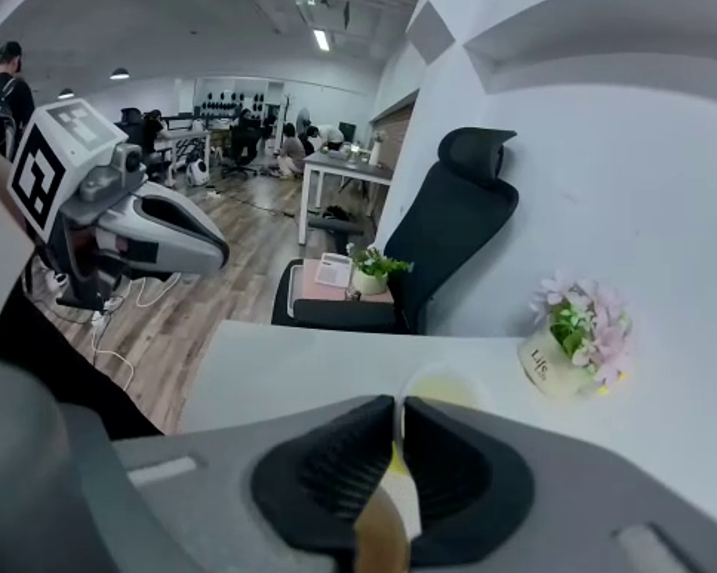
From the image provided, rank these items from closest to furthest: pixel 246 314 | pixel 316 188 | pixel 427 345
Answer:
pixel 427 345 → pixel 246 314 → pixel 316 188

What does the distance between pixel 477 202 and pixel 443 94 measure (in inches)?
21.26

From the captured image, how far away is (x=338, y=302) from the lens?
0.53m

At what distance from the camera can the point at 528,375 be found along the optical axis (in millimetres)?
295

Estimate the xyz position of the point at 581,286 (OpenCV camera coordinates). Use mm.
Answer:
(331, 0, 235)

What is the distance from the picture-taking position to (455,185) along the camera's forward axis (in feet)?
2.12

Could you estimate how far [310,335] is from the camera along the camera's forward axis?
312 millimetres

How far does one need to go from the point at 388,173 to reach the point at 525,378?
78.91 inches

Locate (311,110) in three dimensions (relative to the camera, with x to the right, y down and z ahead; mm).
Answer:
(-1144, -3767, 4153)

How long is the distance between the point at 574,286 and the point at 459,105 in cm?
84.6

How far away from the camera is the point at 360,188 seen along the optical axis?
4.03 metres

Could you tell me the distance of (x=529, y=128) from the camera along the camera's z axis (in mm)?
432

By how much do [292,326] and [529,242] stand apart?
28.62 inches

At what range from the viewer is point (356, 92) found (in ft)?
12.70

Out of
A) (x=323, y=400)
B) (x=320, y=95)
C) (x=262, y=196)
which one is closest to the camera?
(x=323, y=400)

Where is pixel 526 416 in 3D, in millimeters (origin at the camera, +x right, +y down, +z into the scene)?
(232, 191, 235)

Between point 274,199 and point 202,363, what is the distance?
3135 mm

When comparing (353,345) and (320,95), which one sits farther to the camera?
(320,95)

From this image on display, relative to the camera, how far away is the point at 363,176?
172.2 centimetres

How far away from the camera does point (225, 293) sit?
1404 mm

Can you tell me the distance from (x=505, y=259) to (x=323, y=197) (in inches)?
126.29

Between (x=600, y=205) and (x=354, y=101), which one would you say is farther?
(x=354, y=101)

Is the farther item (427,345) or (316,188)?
(316,188)
